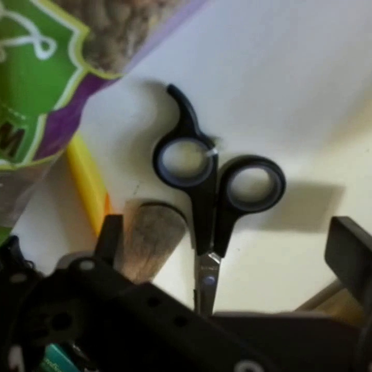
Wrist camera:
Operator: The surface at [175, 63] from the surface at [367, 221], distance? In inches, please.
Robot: Around 4.5 inches.
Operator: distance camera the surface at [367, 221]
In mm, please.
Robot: Around 185 millimeters.
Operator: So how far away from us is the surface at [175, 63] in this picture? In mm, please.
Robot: Around 148 millimeters.
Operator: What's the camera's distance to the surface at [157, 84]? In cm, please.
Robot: Around 15.3 centimeters.
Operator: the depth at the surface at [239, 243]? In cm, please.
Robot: Around 19.6 centimeters.
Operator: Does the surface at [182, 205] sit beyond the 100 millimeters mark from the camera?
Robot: Yes.
